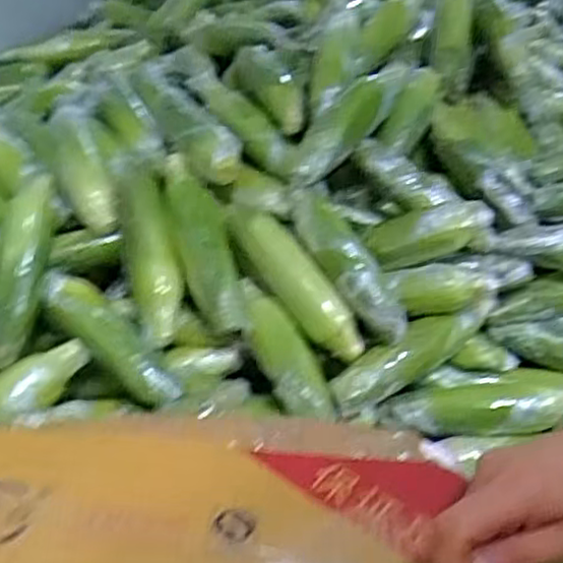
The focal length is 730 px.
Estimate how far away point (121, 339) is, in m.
0.775
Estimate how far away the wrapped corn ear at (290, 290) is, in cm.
80.8
